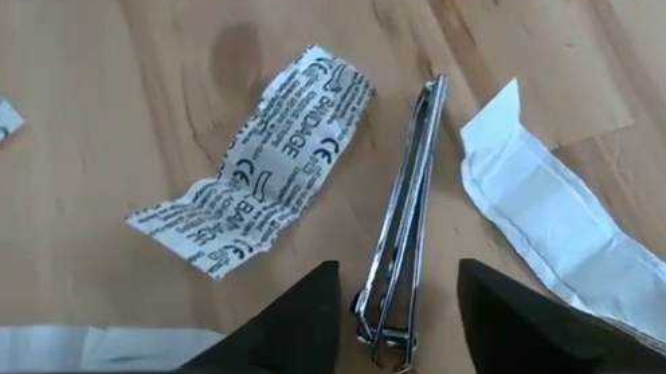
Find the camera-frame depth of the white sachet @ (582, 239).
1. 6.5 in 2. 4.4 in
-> 2
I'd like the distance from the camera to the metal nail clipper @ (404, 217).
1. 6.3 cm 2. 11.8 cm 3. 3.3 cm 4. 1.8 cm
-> 2
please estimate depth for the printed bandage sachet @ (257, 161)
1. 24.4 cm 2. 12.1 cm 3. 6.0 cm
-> 2
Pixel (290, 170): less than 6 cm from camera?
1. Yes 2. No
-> 2
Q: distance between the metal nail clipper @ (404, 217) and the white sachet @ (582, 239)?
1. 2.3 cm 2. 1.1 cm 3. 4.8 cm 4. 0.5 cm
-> 3
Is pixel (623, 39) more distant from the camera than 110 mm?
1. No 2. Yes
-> 2
